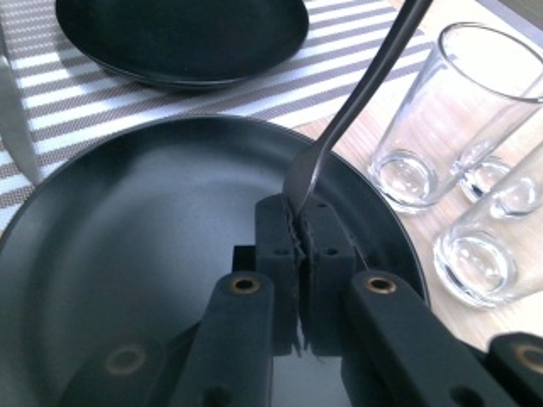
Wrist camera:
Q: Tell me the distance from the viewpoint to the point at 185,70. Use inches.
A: About 11.5 in.
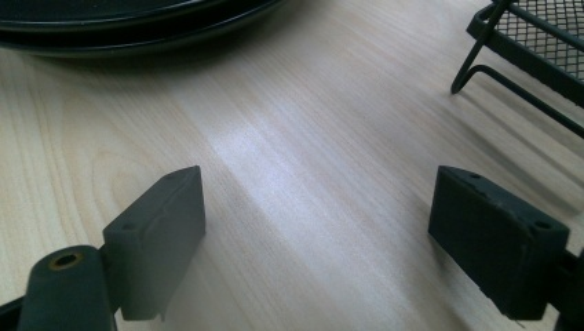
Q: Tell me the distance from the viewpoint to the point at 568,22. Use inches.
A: About 6.0 in.
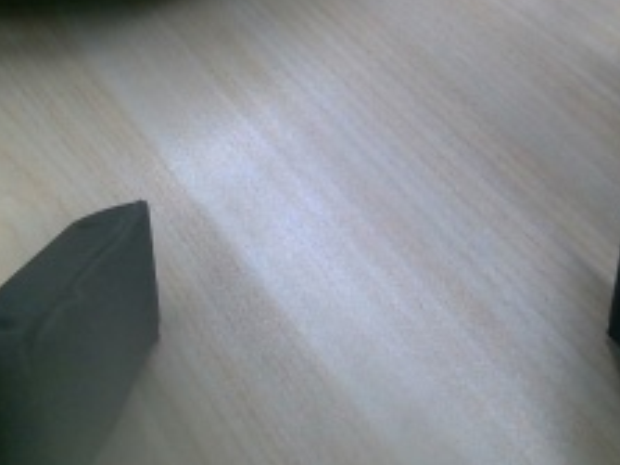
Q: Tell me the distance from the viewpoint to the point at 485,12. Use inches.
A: About 5.2 in.
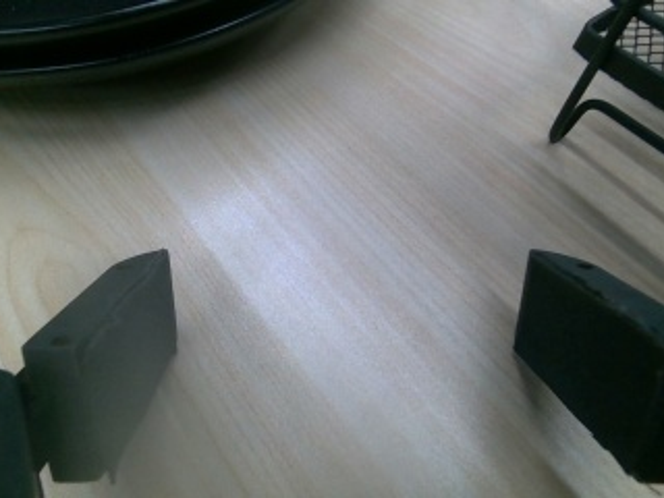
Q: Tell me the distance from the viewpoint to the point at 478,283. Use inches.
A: About 4.4 in.
